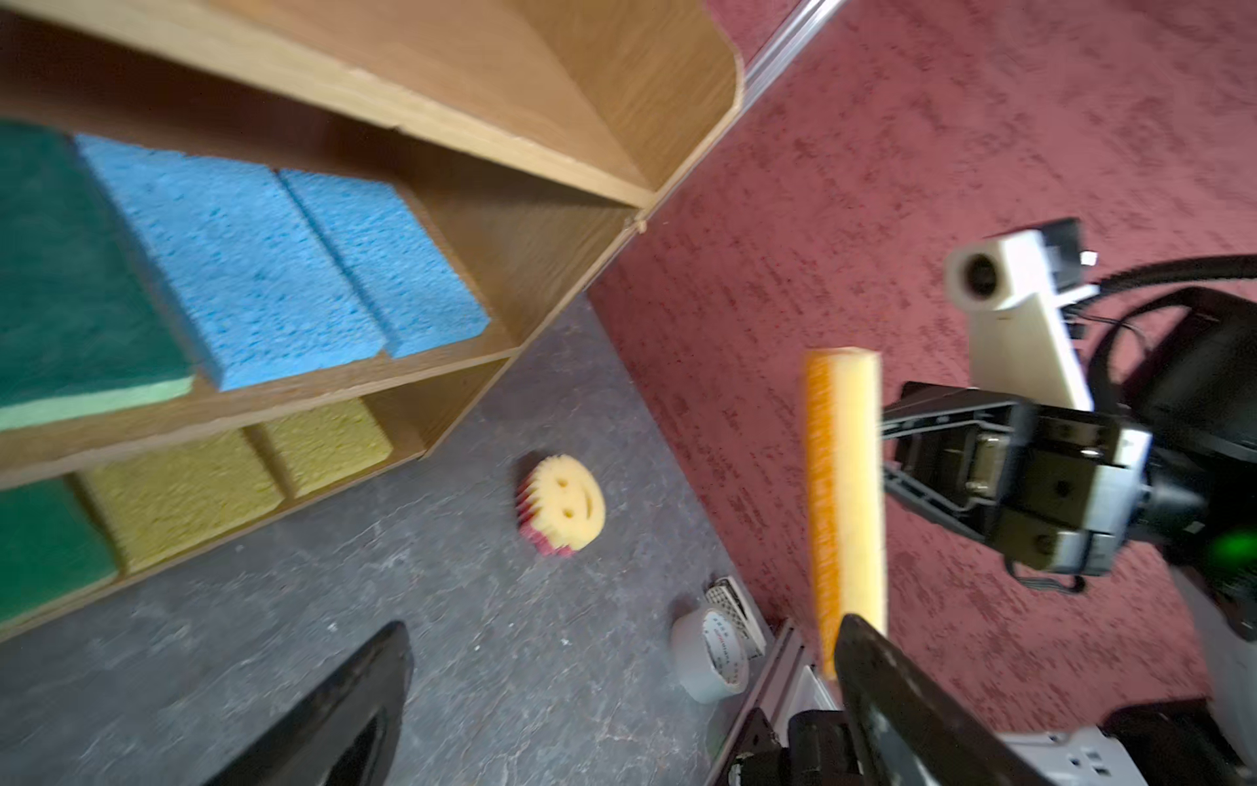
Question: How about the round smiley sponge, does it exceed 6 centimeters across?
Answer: yep

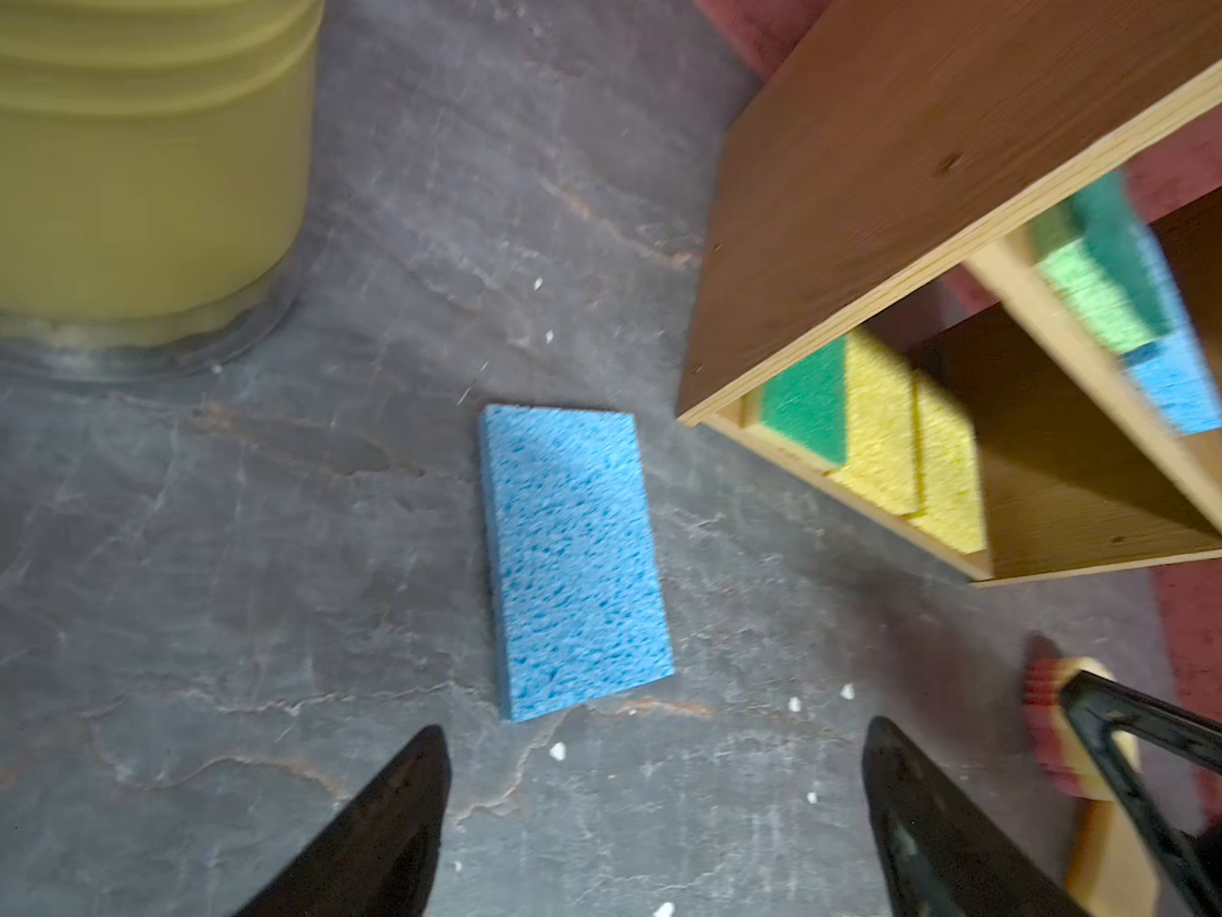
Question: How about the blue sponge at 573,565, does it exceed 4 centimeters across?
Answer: yep

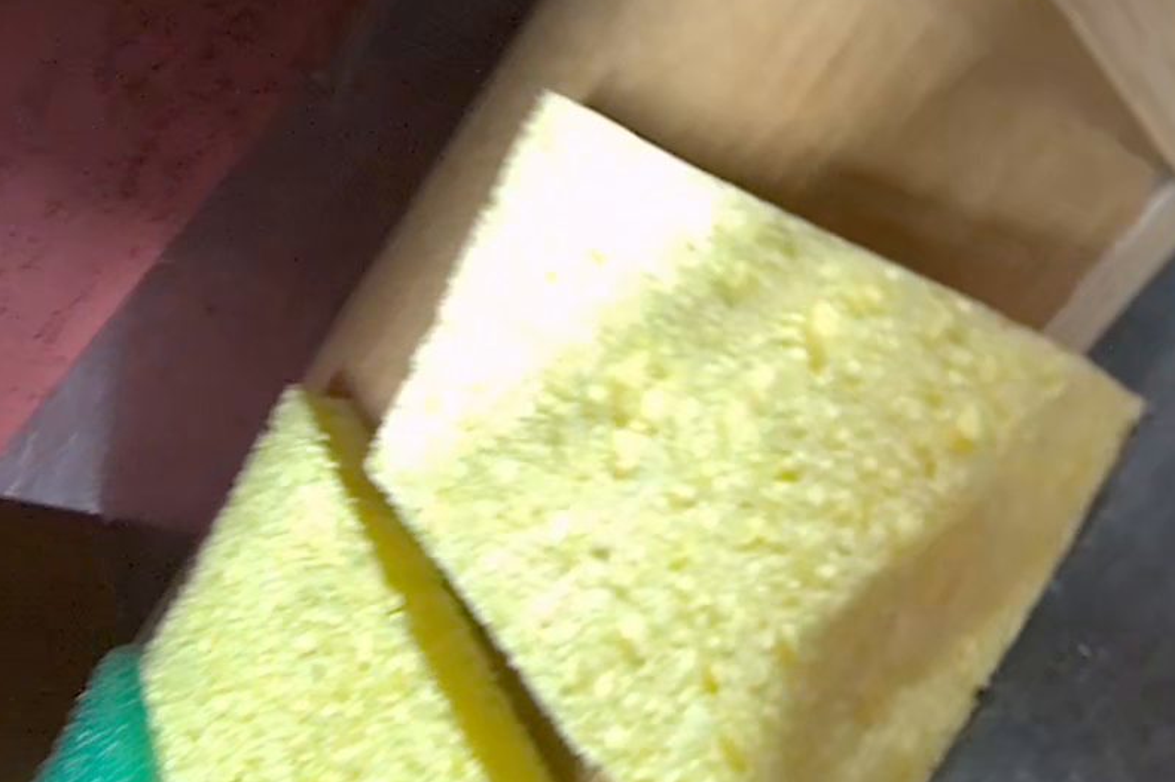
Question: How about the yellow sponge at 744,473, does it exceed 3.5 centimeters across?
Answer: yep

